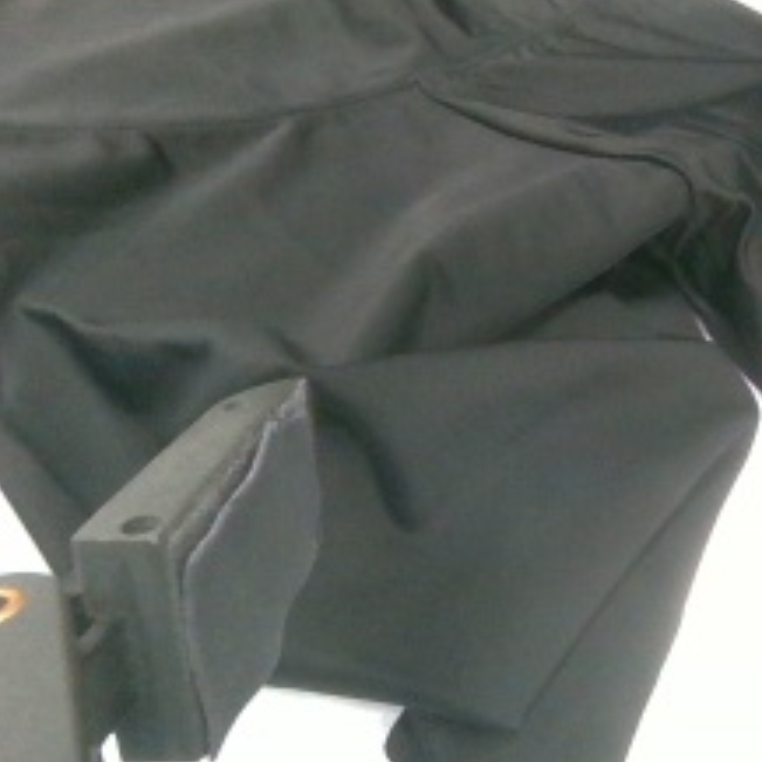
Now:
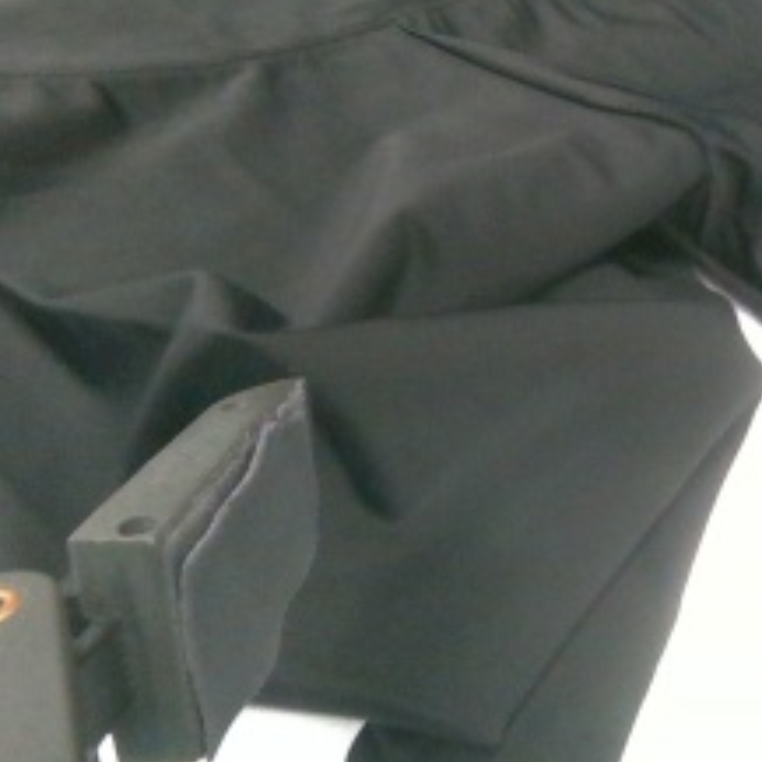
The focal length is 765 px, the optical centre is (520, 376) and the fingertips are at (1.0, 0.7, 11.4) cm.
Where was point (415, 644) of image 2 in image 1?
[439, 643]
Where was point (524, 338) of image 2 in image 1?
[532, 368]
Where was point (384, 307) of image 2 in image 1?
[407, 343]
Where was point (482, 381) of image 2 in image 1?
[495, 407]
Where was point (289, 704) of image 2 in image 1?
[328, 690]
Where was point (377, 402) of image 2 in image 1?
[401, 424]
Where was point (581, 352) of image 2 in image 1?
[583, 382]
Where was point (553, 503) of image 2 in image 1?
[559, 520]
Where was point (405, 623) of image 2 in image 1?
[430, 625]
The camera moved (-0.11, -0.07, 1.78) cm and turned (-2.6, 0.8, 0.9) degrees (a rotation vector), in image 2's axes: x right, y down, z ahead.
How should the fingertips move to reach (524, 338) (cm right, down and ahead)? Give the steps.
Match in image 1: (532, 368)
Lens distortion: small
Corrected for the turn = (532, 368) rotated by (2.6, -0.8, -0.9) degrees = (521, 333)
Disparity in y = 333 - 338 = -5 px, too small to triangulate
Depth by eye: about 18.6 cm
Right of the camera = (x - centre x) * depth / focal length = (524 - 520) * 18.6 / 765 = 0.1 cm
Down from the camera = (y - centre y) * depth / focal length = (338 - 376) * 18.6 / 765 = -0.9 cm
Offset = (right, down, depth) - fingertips = (0.1, -0.9, 18.6) - (1.0, 0.7, 11.4) = (-0.9, -1.6, 7.2) cm
Between the fingers? no
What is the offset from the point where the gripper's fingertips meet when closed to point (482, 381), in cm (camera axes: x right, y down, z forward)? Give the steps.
Match in image 1: (495, 407)
Lens distortion: small
Corrected for the turn = (495, 407) rotated by (2.6, -0.8, -0.9) degrees = (485, 373)
Disparity in y = 373 - 381 = -8 px, too small to triangulate
Depth by eye: about 17.9 cm
Right of the camera = (x - centre x) * depth / focal length = (482 - 520) * 17.9 / 765 = -0.9 cm
Down from the camera = (y - centre y) * depth / focal length = (381 - 376) * 17.9 / 765 = 0.1 cm
Offset = (right, down, depth) - fingertips = (-0.9, 0.1, 17.9) - (1.0, 0.7, 11.4) = (-1.9, -0.6, 6.5) cm
Between the fingers? no
